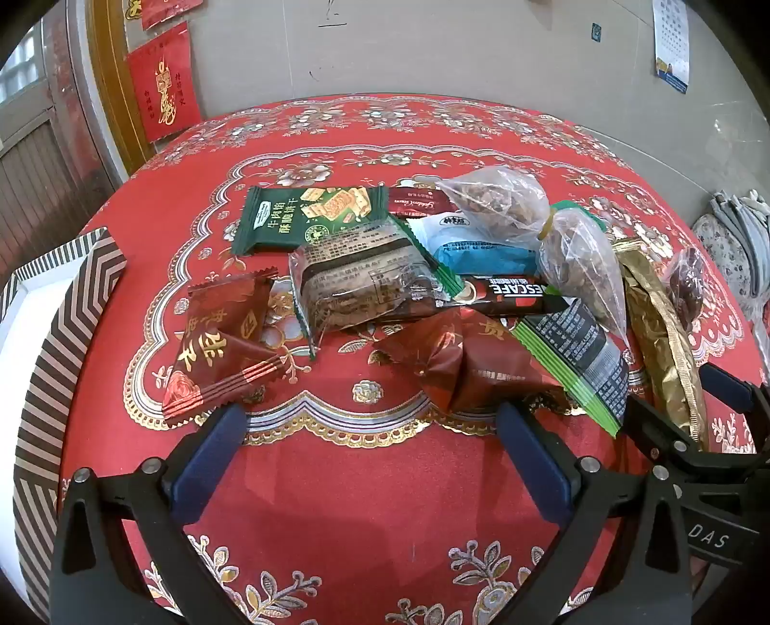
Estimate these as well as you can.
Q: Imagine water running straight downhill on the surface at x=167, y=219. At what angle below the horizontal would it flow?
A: around 0°
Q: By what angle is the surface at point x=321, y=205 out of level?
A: around 14°
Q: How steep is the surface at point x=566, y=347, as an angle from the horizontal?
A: around 44°
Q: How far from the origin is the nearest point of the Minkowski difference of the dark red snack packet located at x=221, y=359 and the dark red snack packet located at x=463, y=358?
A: around 3.8 cm
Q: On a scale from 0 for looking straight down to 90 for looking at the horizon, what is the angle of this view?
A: around 37°
